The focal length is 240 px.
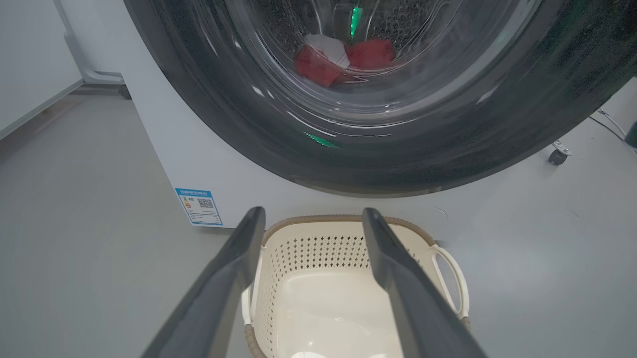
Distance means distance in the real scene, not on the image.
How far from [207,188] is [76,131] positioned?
24.71 inches

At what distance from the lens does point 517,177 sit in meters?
0.758

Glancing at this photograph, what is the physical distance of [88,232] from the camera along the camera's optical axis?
0.485 m

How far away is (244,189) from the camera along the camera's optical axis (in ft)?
1.415

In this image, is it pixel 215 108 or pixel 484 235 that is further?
pixel 484 235

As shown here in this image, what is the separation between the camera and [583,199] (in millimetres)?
716

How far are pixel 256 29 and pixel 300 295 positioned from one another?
42.3cm

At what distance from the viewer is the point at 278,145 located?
0.323m

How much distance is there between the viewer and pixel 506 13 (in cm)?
25.3

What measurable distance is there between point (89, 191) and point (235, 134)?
0.511 meters

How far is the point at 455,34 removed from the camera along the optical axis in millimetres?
291

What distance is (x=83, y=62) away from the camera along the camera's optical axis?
2.433 feet

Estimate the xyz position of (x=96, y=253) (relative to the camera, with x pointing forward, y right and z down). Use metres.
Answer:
(0.457, -0.431, 0.154)

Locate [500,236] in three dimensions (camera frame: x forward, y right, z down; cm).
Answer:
(58.5, 44.0, 15.2)

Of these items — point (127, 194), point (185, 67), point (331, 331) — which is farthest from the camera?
point (127, 194)

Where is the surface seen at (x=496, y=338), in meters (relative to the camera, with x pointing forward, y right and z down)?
(0.414, 0.312, 0.289)

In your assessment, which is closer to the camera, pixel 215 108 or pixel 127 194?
pixel 215 108

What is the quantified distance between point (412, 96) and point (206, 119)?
0.866ft

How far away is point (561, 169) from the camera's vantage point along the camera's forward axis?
81.1 cm

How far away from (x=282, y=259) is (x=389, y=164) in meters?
0.246

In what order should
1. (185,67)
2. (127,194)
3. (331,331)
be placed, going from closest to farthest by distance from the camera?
(185,67)
(331,331)
(127,194)

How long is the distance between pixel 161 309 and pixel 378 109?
47.2cm
